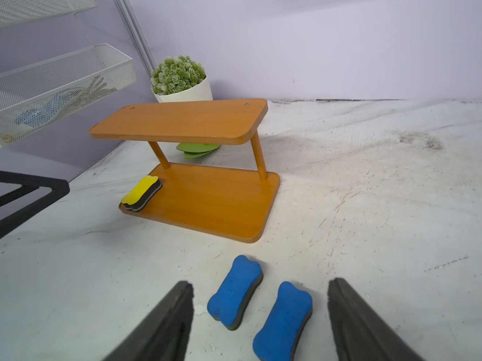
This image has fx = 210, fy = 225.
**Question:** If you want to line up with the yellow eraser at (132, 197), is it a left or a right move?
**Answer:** left

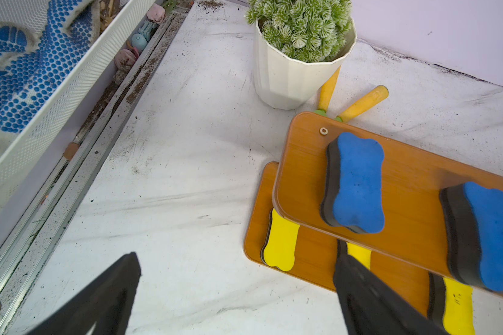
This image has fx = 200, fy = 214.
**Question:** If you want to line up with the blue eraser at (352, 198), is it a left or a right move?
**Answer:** right

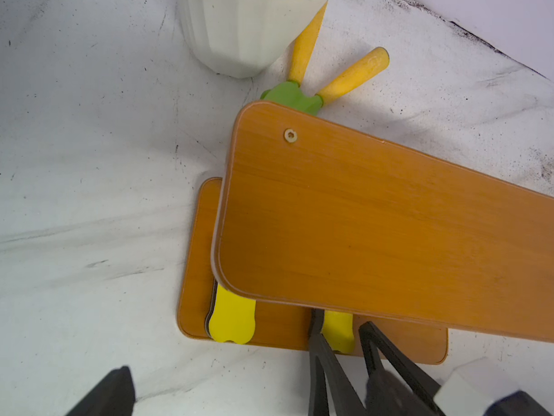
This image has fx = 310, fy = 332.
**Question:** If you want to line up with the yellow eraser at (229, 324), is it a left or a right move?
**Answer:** left

